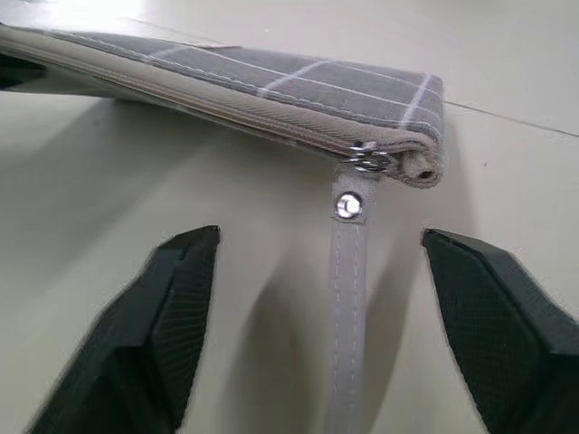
Prompt: How much distance separates the camera from the point at (x=380, y=412)?
Response: 9.4 centimetres.

Prompt: If I drew a straight line from the point at (x=355, y=105) to the point at (x=315, y=123), how long would it be?
Response: 1.8 centimetres.

Prompt: I want to know how far the point at (x=207, y=88) is from the point at (x=298, y=408).
Response: 9.4 centimetres.

Prompt: Find out if the point at (x=355, y=105) is farther than 16 centimetres from the camera
Reply YES or NO.
Response: NO.

Prompt: How far back from the lens is the point at (x=294, y=80)?
Response: 12.2 centimetres.

Prompt: Depth estimate for the point at (x=298, y=408), please.
Response: 9.6 centimetres.

Prompt: Depth estimate for the point at (x=207, y=88), please.
Response: 10.4 centimetres.

